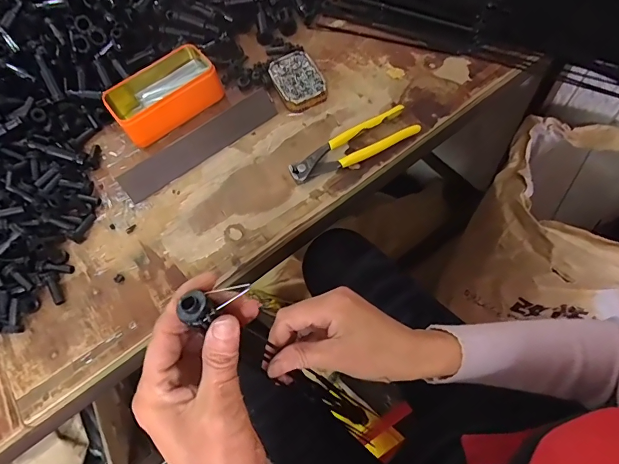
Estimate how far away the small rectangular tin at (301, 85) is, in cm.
54.2
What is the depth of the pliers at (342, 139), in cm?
49.1
